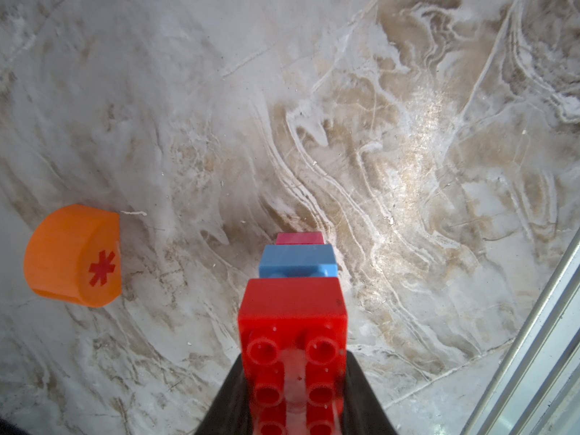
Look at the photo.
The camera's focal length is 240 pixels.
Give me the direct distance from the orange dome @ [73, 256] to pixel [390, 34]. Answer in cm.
22.0
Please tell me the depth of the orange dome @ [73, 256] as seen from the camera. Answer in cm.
14.9
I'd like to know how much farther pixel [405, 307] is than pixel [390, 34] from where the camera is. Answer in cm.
5.0
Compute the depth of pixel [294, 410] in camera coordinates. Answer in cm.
7.7
